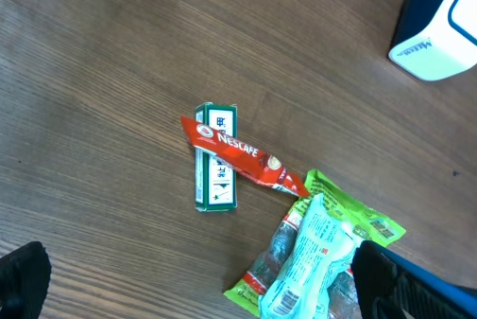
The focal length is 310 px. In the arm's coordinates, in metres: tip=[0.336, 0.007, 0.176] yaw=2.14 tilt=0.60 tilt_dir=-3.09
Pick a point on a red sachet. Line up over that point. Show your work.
Red sachet: at (251, 162)
Where the gripper would land: (132, 197)
Offset right in the image: about 0.103 m
Offset up in the image: about 0.034 m
Image right, in the arm's axes = (cos(yaw), sin(yaw)) = (cos(2.14), sin(2.14)) = (-0.539, 0.842)
Image up, in the arm's axes = (-sin(yaw), cos(yaw)) = (-0.842, -0.539)
Move = offset right * image right + offset up * image up = 0.103 * (-0.539, 0.842) + 0.034 * (-0.842, -0.539) = (-0.084, 0.068) m
Target = tip + move = (0.336, 0.007) + (-0.084, 0.068) = (0.252, 0.075) m
Distance to move = sqrt((-0.084)^2 + 0.068^2) = 0.108 m
Lined up before moving (within 0.02 m)? 0.108 >= 0.02, so no
